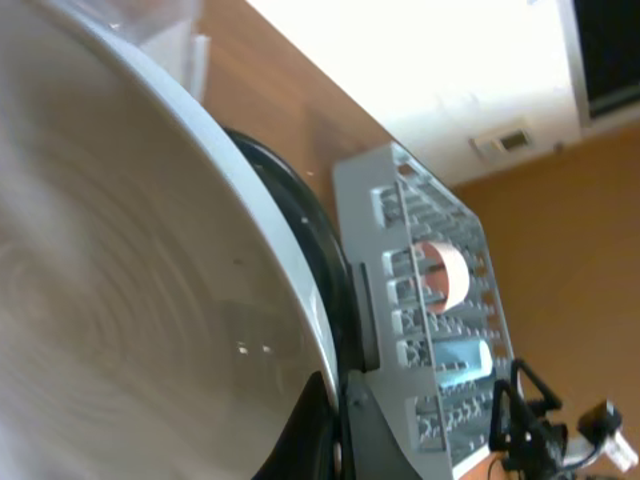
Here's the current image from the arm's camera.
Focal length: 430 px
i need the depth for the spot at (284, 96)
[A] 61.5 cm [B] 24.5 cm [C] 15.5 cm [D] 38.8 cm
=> [A]
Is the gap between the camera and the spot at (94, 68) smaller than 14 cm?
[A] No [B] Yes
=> [B]
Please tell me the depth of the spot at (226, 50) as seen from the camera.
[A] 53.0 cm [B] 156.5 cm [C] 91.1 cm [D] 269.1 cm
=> [A]
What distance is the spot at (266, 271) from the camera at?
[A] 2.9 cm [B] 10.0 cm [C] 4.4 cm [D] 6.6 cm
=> [B]
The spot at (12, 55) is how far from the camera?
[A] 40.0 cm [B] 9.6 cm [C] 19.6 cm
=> [B]
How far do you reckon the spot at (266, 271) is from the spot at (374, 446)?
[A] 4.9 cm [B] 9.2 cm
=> [A]
